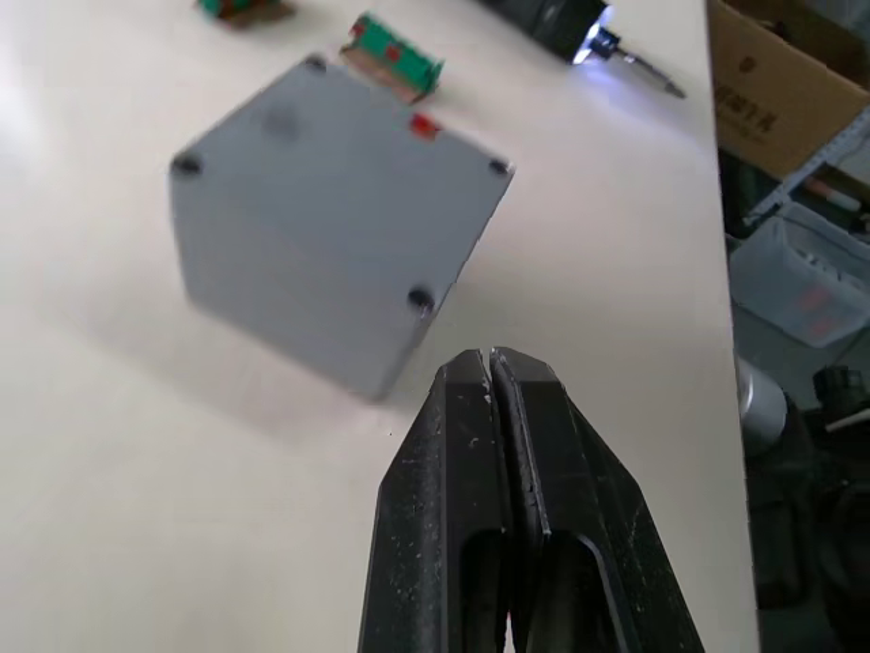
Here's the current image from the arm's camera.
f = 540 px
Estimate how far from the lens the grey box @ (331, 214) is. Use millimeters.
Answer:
143 mm
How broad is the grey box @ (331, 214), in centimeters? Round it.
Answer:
8 cm
